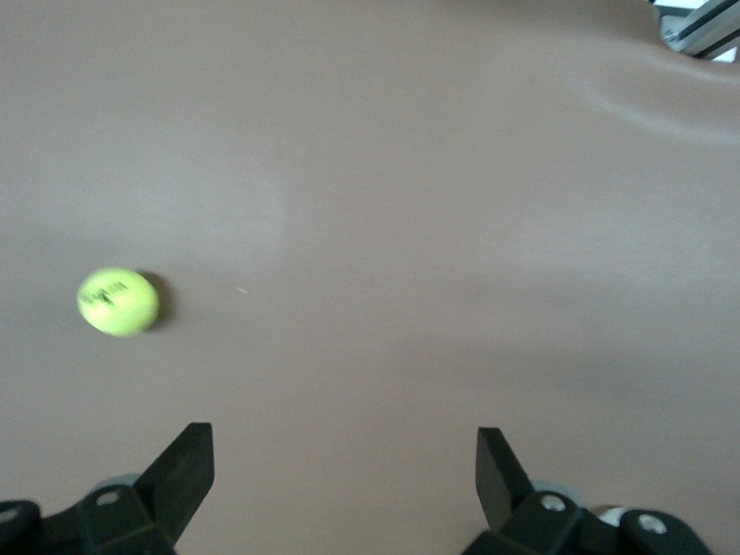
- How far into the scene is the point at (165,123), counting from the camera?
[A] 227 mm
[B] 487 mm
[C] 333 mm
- B
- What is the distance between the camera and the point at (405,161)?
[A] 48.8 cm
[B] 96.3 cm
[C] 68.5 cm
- A
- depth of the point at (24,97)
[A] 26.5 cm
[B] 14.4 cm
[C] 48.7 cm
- C
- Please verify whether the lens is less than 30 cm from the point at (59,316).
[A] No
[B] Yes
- A
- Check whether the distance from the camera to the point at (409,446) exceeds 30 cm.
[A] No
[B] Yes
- B
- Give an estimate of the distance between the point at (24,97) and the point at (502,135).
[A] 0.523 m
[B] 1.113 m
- A
